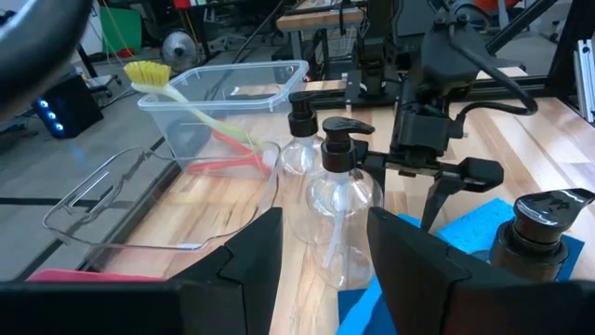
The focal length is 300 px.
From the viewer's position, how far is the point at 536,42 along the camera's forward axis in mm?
2908

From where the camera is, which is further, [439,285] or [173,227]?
[173,227]

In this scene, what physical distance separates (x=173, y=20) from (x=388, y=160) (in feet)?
17.465

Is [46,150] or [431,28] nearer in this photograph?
[431,28]

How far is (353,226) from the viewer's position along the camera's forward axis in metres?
0.285

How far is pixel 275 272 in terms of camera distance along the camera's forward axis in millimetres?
89

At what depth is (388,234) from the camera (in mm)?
86

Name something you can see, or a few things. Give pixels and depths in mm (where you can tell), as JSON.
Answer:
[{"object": "clear bin", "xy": [225, 103]}, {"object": "yellow brush", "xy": [148, 74], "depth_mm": 477}]

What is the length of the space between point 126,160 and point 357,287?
39.8cm

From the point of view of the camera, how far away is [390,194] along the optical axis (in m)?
0.424

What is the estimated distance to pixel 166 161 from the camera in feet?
1.784

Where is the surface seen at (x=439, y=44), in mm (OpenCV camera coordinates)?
(125, -112, 266)

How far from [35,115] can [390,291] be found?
4.172m

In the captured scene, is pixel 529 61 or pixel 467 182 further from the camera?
pixel 529 61

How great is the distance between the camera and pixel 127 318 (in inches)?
1.42

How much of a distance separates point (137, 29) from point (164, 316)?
5789mm

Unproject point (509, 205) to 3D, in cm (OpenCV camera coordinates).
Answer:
(25.2, 4.2, 35.8)

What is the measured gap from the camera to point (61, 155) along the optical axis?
250.1 centimetres
